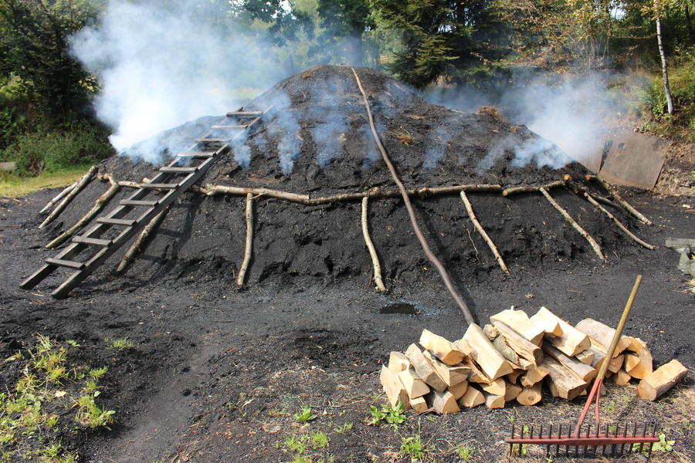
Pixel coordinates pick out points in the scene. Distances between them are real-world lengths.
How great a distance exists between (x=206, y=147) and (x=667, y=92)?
35.5 feet

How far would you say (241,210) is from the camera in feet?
21.0

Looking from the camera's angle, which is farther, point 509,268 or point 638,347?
point 509,268

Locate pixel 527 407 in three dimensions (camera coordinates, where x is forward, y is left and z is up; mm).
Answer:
(3273, -1336, -1301)

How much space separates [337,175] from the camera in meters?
6.64

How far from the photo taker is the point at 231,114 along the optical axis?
834cm

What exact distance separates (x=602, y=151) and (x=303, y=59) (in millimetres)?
15932

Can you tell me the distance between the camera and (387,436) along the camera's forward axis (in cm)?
295

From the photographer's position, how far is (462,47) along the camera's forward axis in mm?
13711

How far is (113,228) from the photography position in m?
6.84

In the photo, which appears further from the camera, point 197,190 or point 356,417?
point 197,190

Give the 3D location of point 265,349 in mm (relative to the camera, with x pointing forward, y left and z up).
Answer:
(4199, 781, -1126)

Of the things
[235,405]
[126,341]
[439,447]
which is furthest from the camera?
[126,341]

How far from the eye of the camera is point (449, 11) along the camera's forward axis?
13383 mm

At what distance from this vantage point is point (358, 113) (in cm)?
784

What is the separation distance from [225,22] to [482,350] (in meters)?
13.6

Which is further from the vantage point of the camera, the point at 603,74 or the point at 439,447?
the point at 603,74

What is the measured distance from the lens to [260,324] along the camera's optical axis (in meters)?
4.81

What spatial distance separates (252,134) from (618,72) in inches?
444

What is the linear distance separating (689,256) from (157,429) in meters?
7.17

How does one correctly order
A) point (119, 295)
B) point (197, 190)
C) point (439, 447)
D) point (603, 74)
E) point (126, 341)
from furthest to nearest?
point (603, 74) > point (197, 190) > point (119, 295) > point (126, 341) > point (439, 447)

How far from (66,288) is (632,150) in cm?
1236

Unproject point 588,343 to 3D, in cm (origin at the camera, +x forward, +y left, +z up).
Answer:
(320, -174, -81)
